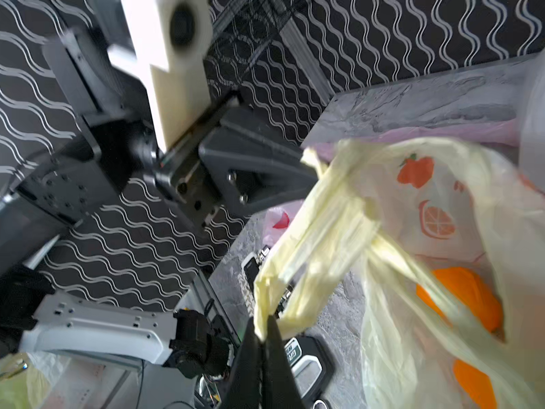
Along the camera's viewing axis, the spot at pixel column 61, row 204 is 0.206 m out.
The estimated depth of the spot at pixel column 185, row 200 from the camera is 0.150 m.
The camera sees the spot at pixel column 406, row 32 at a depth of 0.546 m.
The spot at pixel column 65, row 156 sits 0.194 m from the camera.
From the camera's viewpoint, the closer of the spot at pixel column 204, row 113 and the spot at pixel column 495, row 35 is the spot at pixel column 204, row 113.
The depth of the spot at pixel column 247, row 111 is 0.158 m.
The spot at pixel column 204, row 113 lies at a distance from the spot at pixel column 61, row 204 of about 0.170 m.
